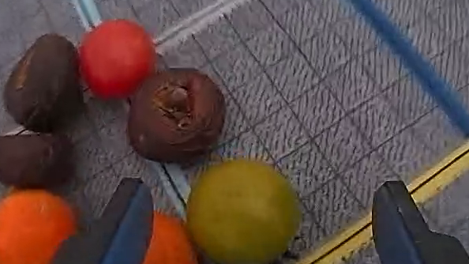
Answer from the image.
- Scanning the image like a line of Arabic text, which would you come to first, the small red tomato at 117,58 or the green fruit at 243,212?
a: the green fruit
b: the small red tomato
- a
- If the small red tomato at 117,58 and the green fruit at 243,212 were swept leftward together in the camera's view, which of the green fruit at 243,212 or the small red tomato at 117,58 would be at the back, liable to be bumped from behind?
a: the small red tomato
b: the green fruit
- b
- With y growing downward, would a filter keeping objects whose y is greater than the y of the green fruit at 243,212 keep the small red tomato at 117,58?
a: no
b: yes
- a
